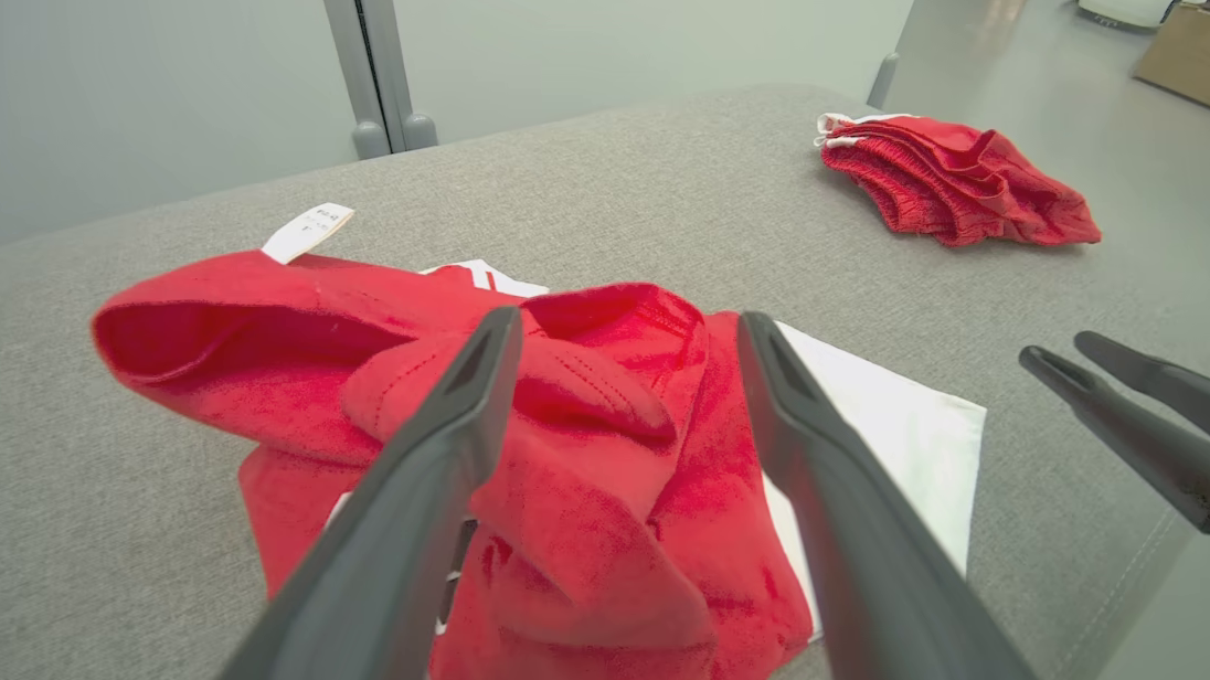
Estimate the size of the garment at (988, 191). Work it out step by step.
Actual size: about 18.6 cm
Edges: (823, 159), (1089, 211)
Size in the image = sqrt((1089 - 823)^2 + (211 - 159)^2) = 271 px
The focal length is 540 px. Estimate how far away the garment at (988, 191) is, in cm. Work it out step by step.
Depth = focal length * actual size / size in the image = 540 * 18.6 / 271 = 37.1 cm
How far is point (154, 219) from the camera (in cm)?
34.1
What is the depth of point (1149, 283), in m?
0.38
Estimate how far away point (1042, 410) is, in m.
0.28
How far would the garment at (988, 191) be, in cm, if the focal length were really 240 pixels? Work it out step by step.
Depth = focal length * actual size / size in the image = 240 * 18.6 / 271 = 16.5 cm
